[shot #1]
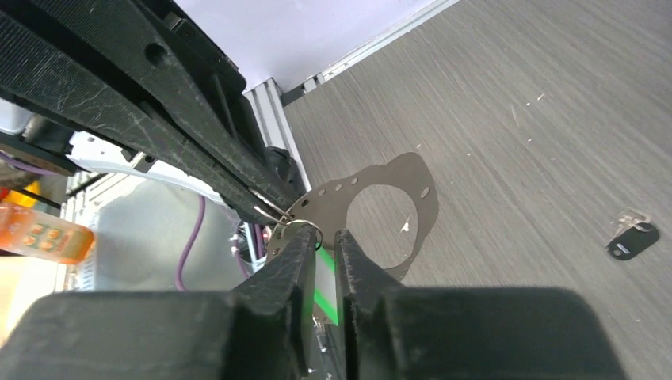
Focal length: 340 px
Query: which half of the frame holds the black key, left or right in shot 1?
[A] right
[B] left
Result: A
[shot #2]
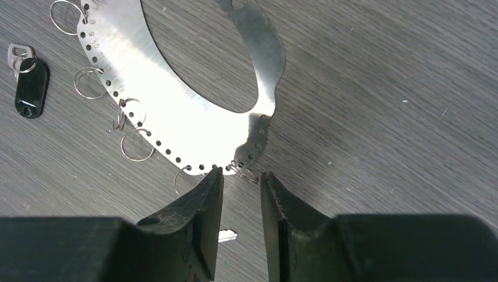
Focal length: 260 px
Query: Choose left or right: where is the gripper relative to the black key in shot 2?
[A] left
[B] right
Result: B
